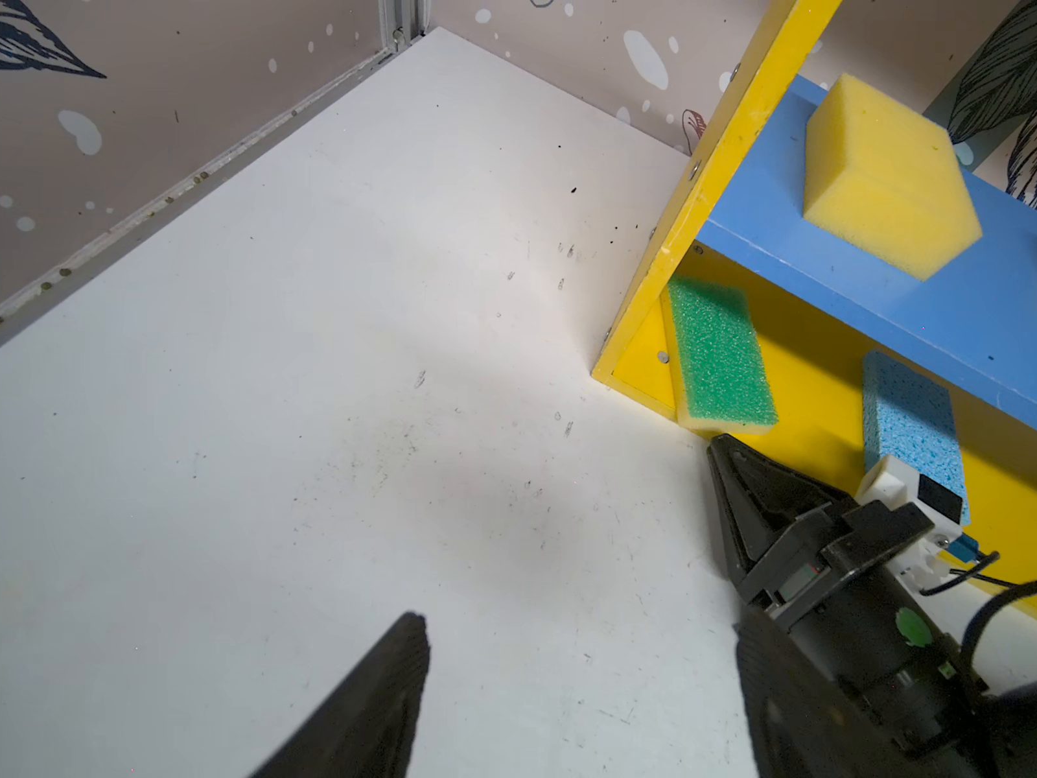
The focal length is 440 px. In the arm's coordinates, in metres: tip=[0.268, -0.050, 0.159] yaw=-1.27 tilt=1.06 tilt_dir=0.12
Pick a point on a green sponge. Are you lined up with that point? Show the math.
Green sponge: pixel (722, 395)
Going straight down, the gripper lands at: (489, 654)
Error right in the image ≈ 0.138 m
Error up in the image ≈ 0.141 m
Image right, in the arm's axes = (cos(yaw), sin(yaw)) = (cos(-1.27), sin(-1.27)) = (0.296, -0.955)
Image up, in the arm's axes = (-sin(yaw), cos(yaw)) = (0.955, 0.296)
Move = error right × image right + error up × image up = 0.138 × (0.296, -0.955) + 0.141 × (0.955, 0.296) = (0.176, -0.090) m
Goal = tip + move = (0.268, -0.050) + (0.176, -0.090) = (0.444, -0.140) m
Distance to move = √(0.176² + (-0.090)²) = 0.198 m
Lined up (within 0.02 m)? 0.198 ≥ 0.02, so no
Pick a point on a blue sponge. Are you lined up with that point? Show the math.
Blue sponge: pixel (908, 417)
Going straight down, the gripper lands at: (489, 654)
Error right in the image ≈ 0.310 m
Error up in the image ≈ 0.153 m
Image right, in the arm's axes = (cos(yaw), sin(yaw)) = (cos(-1.27), sin(-1.27)) = (0.296, -0.955)
Image up, in the arm's axes = (-sin(yaw), cos(yaw)) = (0.955, 0.296)
Move = error right × image right + error up × image up = 0.310 × (0.296, -0.955) + 0.153 × (0.955, 0.296) = (0.238, -0.251) m
Goal = tip + move = (0.268, -0.050) + (0.238, -0.251) = (0.506, -0.301) m
Distance to move = √(0.238² + (-0.251)²) = 0.346 m
Lined up (within 0.02 m)? 0.346 ≥ 0.02, so no
